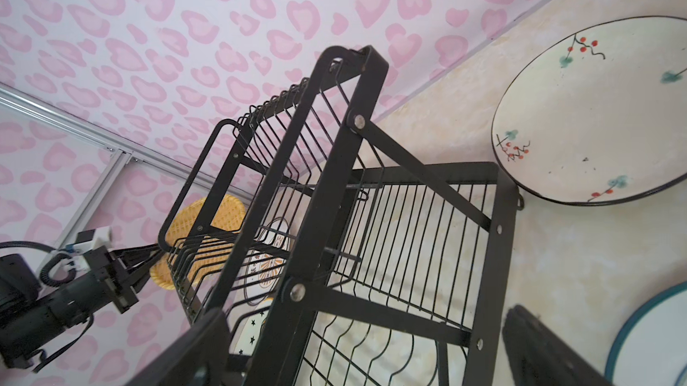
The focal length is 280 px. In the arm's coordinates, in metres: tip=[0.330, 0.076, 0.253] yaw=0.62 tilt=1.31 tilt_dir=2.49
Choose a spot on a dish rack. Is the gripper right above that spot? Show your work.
Dish rack: pixel (383, 276)
Where the gripper would land: (583, 377)
Gap right in the picture ~ -0.199 m
Gap up in the picture ~ 0.127 m
Picture right, in the arm's axes = (cos(yaw), sin(yaw)) = (cos(0.62), sin(0.62)) = (0.814, 0.581)
Picture up, in the arm's axes = (-sin(yaw), cos(yaw)) = (-0.581, 0.814)
Move = gap right * picture right + gap up * picture up = -0.199 * (0.814, 0.581) + 0.127 * (-0.581, 0.814) = (-0.236, -0.012) m
Goal = tip + move = (0.330, 0.076) + (-0.236, -0.012) = (0.094, 0.064) m
Length of the move = sqrt((-0.236)**2 + (-0.012)**2) = 0.236 m
Lined up (within 0.02 m)? 0.236 >= 0.02, so no
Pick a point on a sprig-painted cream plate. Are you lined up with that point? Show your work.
Sprig-painted cream plate: pixel (624, 108)
Where the gripper would land: (583, 377)
Gap right in the picture ~ 0.129 m
Gap up in the picture ~ 0.196 m
Picture right, in the arm's axes = (cos(yaw), sin(yaw)) = (cos(0.62), sin(0.62)) = (0.814, 0.581)
Picture up, in the arm's axes = (-sin(yaw), cos(yaw)) = (-0.581, 0.814)
Move = gap right * picture right + gap up * picture up = 0.129 * (0.814, 0.581) + 0.196 * (-0.581, 0.814) = (-0.009, 0.234) m
Goal = tip + move = (0.330, 0.076) + (-0.009, 0.234) = (0.321, 0.310) m
Length of the move = sqrt((-0.009)**2 + 0.234**2) = 0.234 m
Lined up (within 0.02 m)? 0.234 >= 0.02, so no
